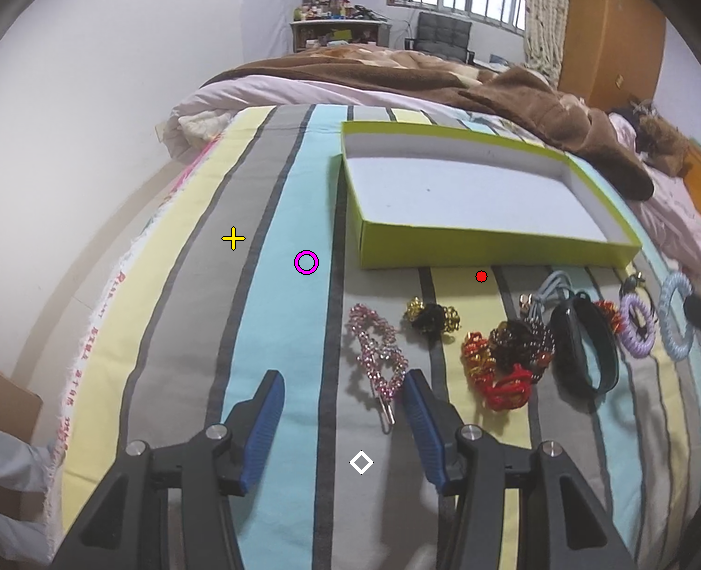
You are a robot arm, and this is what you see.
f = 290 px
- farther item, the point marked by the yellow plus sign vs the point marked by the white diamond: The point marked by the yellow plus sign.
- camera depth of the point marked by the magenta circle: 0.165 meters.
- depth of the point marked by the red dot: 0.166 meters.
